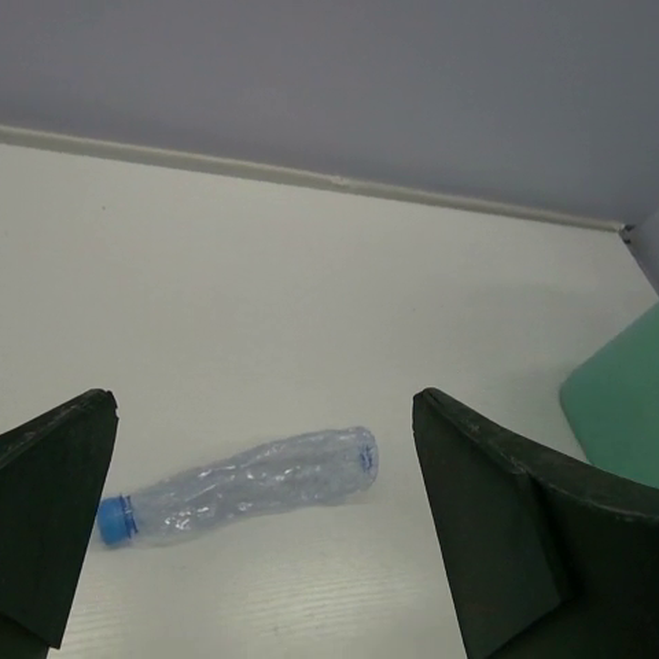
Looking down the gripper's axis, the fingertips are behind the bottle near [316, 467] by 13 cm.
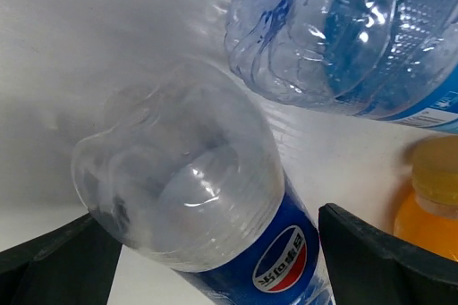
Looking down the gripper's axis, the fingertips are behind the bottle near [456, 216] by 1 cm.
